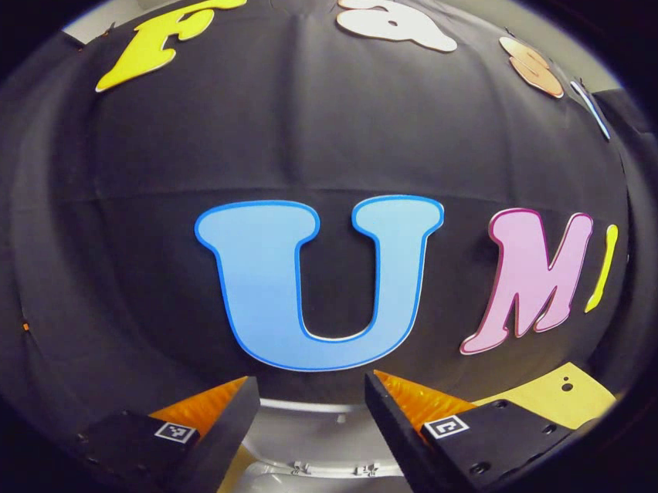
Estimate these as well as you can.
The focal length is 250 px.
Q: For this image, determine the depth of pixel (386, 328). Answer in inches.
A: 14.6
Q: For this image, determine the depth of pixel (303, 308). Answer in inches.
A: 14.0
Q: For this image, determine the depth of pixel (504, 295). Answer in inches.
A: 14.4
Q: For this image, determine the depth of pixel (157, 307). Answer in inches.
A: 13.4
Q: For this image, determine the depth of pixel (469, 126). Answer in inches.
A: 12.0
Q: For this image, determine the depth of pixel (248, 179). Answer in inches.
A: 12.2
